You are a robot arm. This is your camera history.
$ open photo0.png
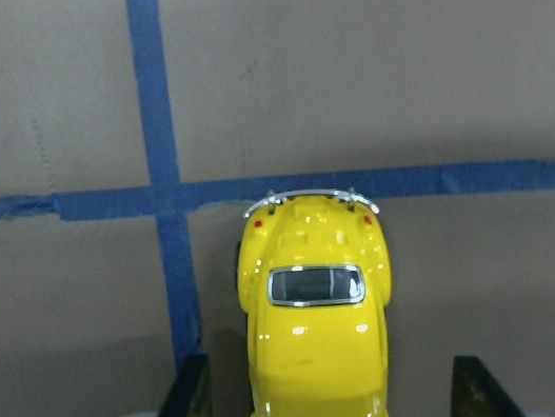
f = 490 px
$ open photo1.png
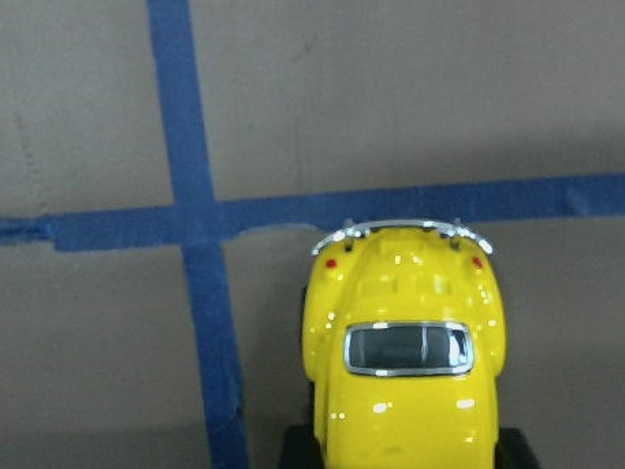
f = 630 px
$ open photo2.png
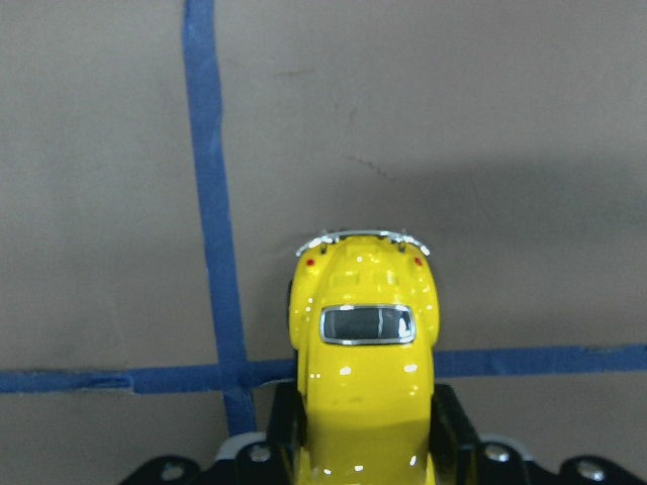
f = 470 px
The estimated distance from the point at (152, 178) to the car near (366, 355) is 4 inches.
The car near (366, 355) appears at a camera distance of 5 inches.
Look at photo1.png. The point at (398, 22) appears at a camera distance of 6 inches.
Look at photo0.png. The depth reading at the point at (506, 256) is 6 inches.
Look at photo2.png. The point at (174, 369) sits 7 inches from the camera.
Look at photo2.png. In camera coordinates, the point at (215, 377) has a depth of 7 inches.
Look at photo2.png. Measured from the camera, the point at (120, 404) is 7 inches away.
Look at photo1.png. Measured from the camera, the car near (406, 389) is 5 inches away.
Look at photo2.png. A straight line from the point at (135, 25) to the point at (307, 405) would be 5 inches long.
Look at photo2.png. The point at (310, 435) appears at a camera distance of 5 inches.
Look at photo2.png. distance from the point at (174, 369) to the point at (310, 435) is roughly 3 inches
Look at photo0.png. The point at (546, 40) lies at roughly 6 inches from the camera.
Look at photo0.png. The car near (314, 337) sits 5 inches from the camera.
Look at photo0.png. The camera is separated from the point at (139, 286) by 7 inches.
